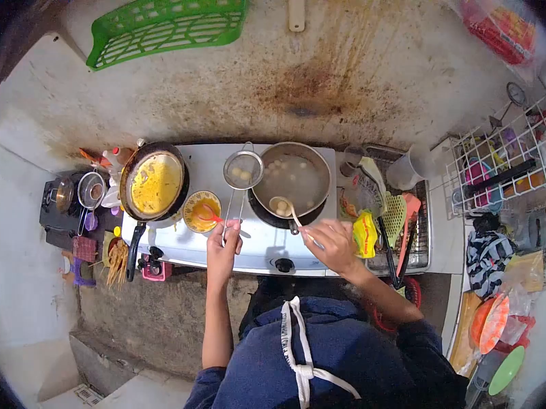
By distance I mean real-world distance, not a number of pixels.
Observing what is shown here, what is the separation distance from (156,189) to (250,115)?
37.2 centimetres

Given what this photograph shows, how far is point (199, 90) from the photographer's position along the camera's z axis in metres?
0.461

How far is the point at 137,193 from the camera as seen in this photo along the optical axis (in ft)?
1.922

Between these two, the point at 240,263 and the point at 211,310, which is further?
the point at 240,263

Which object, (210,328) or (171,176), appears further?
(171,176)

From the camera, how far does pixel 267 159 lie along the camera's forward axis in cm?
58.7

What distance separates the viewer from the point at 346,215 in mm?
657

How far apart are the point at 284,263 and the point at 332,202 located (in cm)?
22.5

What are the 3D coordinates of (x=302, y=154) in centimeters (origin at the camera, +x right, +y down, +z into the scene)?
(8.6, -14.5, 58.7)

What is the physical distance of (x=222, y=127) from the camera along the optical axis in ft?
2.133

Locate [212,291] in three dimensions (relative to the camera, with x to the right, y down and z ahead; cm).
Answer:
(-10.3, 14.7, 32.2)

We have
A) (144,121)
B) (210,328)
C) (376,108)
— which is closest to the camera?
(210,328)

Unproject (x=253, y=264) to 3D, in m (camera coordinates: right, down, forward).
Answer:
(-0.059, 0.178, 0.600)

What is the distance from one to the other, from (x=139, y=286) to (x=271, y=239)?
129.1 centimetres

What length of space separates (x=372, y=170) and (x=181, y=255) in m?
0.624

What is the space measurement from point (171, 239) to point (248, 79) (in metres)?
0.504

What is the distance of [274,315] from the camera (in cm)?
37.7

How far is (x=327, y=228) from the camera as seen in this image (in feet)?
1.130

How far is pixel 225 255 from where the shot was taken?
32.7cm

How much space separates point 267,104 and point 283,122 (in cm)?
9.4

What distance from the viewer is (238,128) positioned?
65.0cm

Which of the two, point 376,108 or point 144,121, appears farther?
point 144,121

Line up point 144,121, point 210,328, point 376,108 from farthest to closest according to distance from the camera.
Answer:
point 144,121 > point 376,108 > point 210,328
